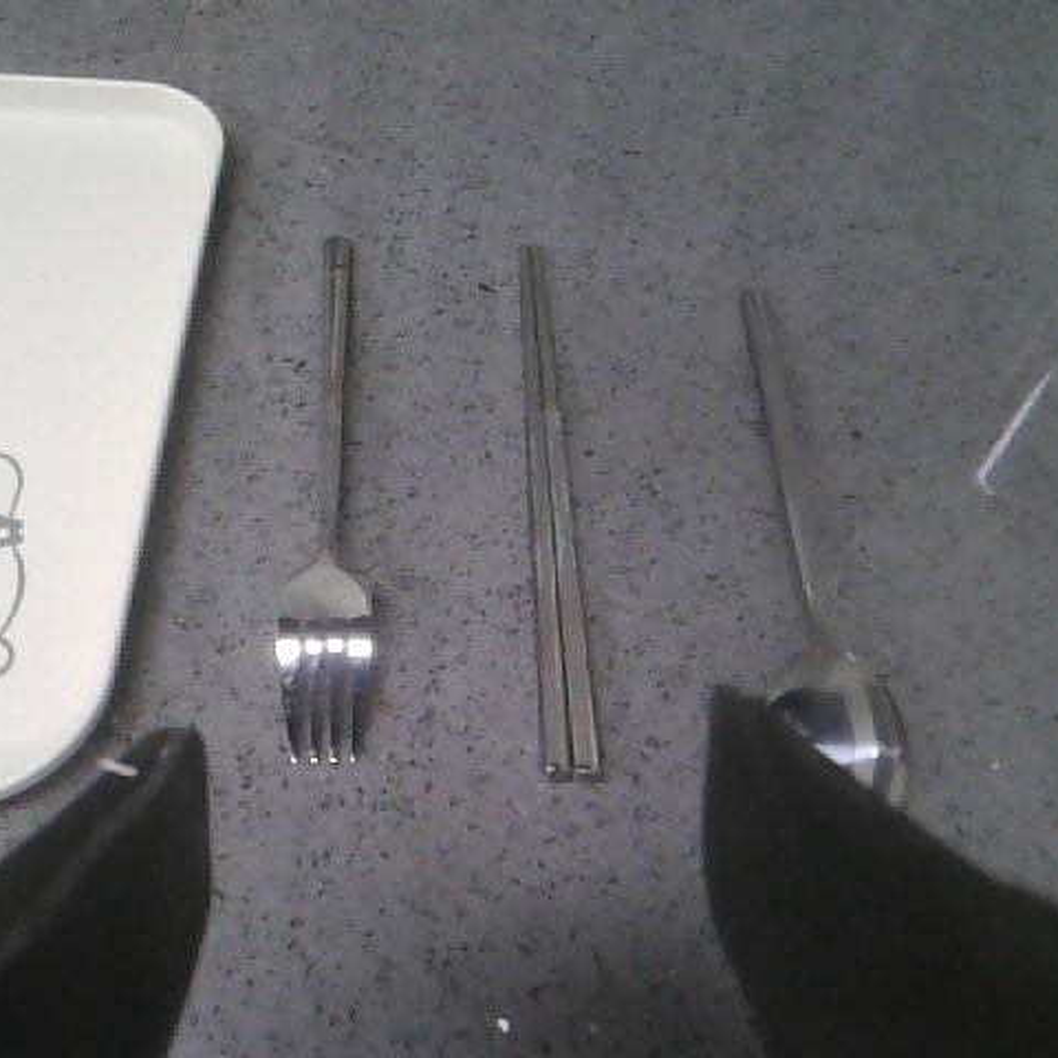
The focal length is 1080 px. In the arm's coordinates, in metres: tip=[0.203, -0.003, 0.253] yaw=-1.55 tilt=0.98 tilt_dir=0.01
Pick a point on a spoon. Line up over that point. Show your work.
Spoon: pixel (829, 695)
Spot straight below the gripper: (473, 1048)
Gap right in the image ≈ 0.095 m
Gap up in the image ≈ 0.081 m
Image right, in the arm's axes = (cos(yaw), sin(yaw)) = (cos(-1.55), sin(-1.55)) = (0.021, -1.000)
Image up, in the arm's axes = (-sin(yaw), cos(yaw)) = (1.000, 0.021)
Move = gap right × image right + gap up × image up = 0.095 × (0.021, -1.000) + 0.081 × (1.000, 0.021) = (0.083, -0.093) m
Goal = tip + move = (0.203, -0.003) + (0.083, -0.093) = (0.286, -0.096) m
Distance to move = √(0.083² + (-0.093)²) = 0.125 m
Already lined up (within 0.02 m)? 0.125 ≥ 0.02, so no
